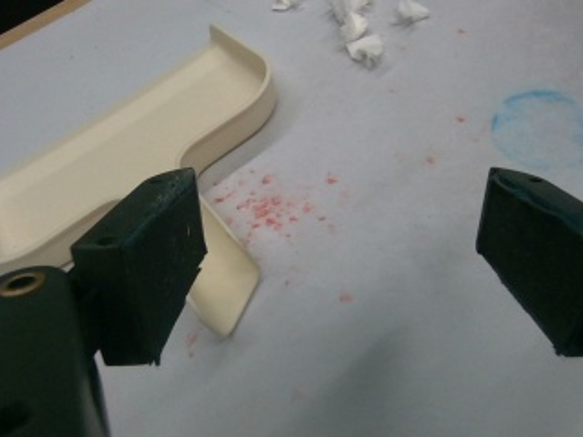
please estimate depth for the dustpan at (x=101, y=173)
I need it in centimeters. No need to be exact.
About 23 cm
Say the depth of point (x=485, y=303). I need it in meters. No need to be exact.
About 0.14 m
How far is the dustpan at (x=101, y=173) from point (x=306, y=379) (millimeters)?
About 165 mm
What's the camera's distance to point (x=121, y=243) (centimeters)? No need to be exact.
About 7 cm
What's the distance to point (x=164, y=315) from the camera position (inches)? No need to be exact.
About 3 in
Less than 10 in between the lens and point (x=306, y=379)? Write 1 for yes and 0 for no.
1
